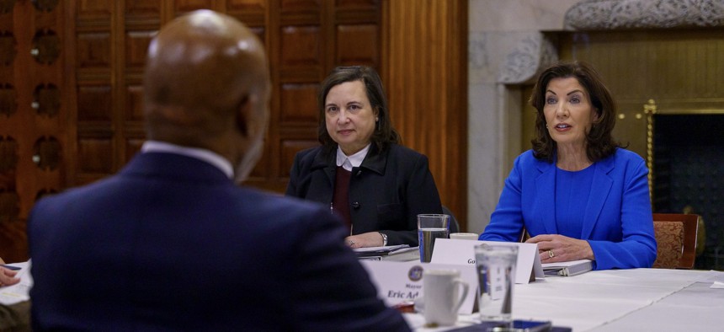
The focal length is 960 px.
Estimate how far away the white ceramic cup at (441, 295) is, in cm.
186.1
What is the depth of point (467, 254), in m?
2.584
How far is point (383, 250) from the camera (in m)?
3.088
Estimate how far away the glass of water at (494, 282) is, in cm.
185.4
